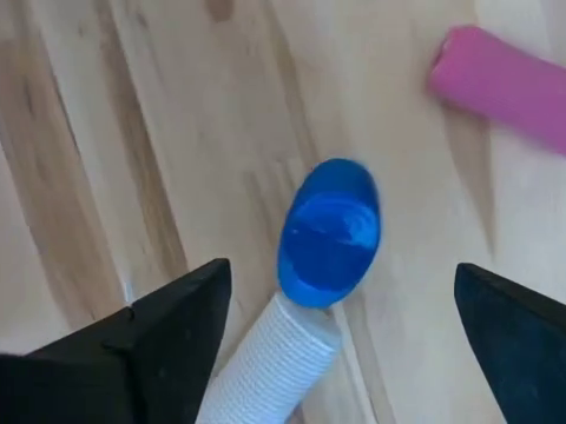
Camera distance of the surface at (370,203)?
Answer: approximately 6.1 in
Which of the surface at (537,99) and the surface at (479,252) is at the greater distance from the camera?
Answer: the surface at (479,252)
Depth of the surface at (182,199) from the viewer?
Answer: approximately 9.7 in
